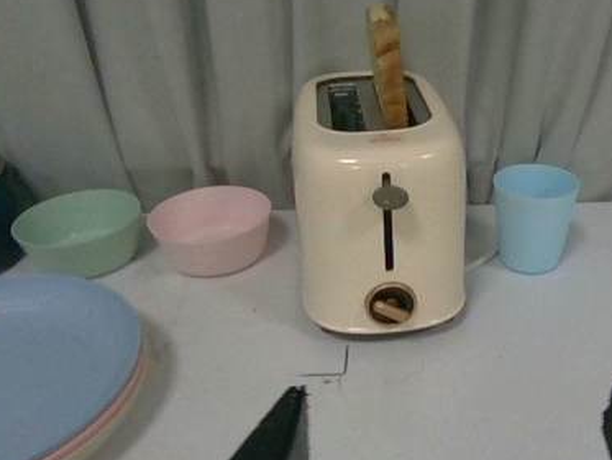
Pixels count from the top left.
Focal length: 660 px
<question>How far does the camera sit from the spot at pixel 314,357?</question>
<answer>507 millimetres</answer>
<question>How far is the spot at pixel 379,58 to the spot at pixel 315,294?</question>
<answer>186 millimetres</answer>
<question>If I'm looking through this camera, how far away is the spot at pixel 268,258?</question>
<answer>645 millimetres</answer>
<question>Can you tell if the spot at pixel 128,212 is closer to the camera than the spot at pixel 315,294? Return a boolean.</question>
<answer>False</answer>
